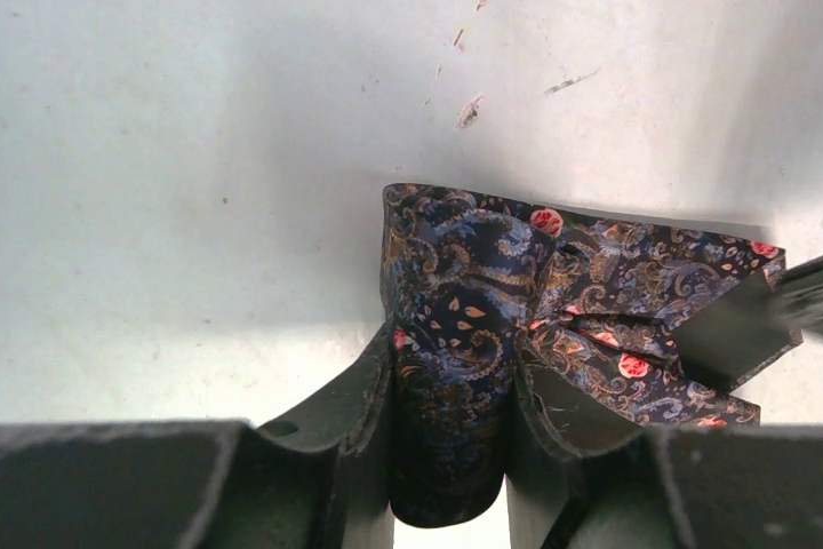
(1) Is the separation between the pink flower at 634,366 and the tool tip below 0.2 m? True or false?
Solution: True.
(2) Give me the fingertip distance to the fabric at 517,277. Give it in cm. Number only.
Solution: 5.4
